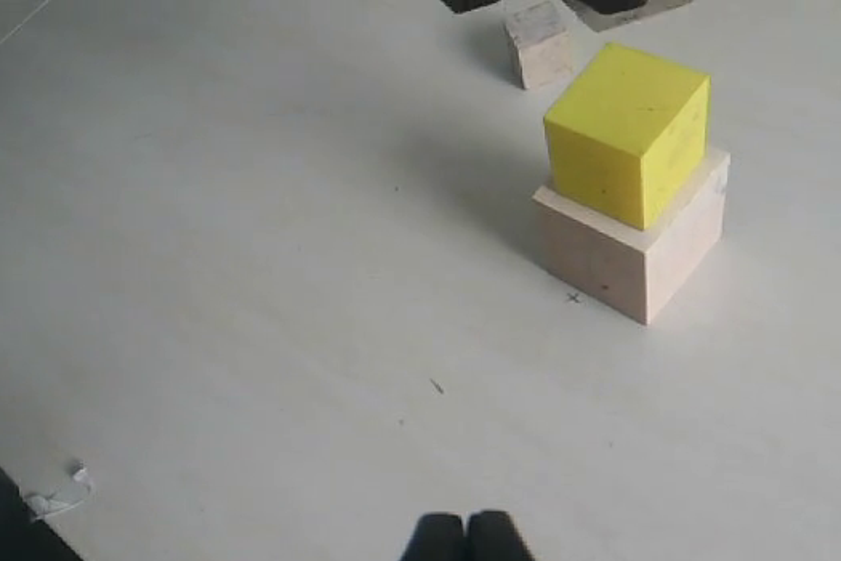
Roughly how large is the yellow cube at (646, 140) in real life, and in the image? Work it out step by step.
Real size ≈ 8.6 cm
Endpoints: (557, 101), (698, 163)
Size in pixels = √((698 − 557)² + (163 − 101)²) = 154 px
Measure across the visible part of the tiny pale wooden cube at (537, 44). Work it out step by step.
Real size ≈ 4.3 cm
Endpoints: (510, 51), (567, 37)
Size in pixels = √((567 − 510)² + (51 − 37)²) = 59 px
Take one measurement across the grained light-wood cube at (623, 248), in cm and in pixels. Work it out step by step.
Real size ≈ 11.2 cm
Endpoints: (545, 265), (722, 227)
Size in pixels = √((722 − 545)² + (265 − 227)²) = 181 px
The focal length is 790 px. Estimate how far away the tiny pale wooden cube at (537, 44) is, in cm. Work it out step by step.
Depth = focal length × real size / size in pixels = 790 × 4.3 / 59 = 57.6 cm
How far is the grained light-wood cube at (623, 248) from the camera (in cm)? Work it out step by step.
Depth = focal length × real size / size in pixels = 790 × 11.2 / 181 = 48.9 cm
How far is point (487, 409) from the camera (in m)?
0.491
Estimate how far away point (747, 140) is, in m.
0.547
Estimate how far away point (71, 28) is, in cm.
79.1
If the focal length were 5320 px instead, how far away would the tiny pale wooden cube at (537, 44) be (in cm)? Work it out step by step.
Depth = focal length × real size / size in pixels = 5320 × 4.3 / 59 = 387.7 cm
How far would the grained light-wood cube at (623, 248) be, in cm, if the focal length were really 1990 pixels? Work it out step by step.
Depth = focal length × real size / size in pixels = 1990 × 11.2 / 181 = 123.1 cm
